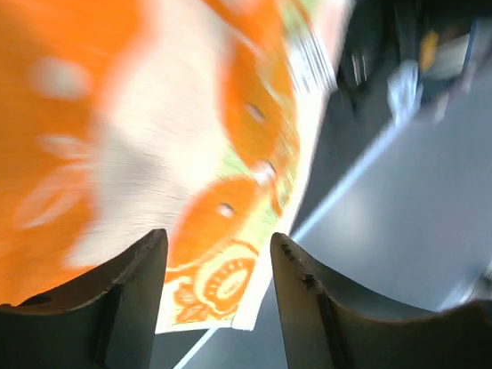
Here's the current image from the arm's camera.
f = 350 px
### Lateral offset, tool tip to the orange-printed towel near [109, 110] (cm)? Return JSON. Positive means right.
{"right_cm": -5.6}

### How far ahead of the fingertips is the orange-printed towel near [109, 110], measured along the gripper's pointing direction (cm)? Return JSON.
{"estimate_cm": 6.6}

